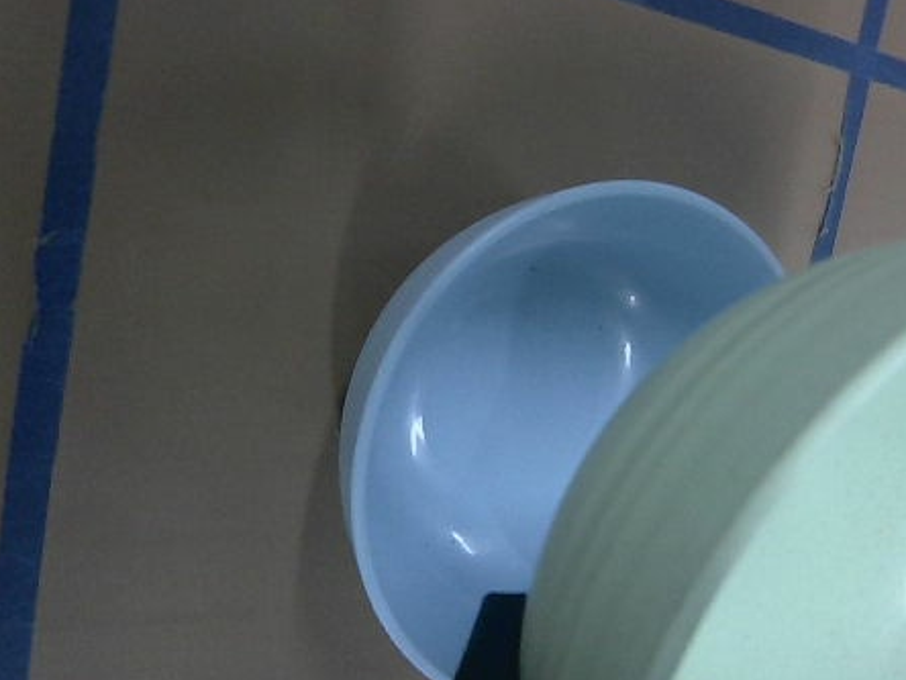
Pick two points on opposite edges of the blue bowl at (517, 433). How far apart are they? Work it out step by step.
Real size ≈ 11.8 cm
Edges: (359, 568), (668, 185)
Size in pixels = √((668 − 359)² + (568 − 185)²) = 492 px
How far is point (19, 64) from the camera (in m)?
0.21
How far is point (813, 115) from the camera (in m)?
0.32
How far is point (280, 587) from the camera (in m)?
0.26
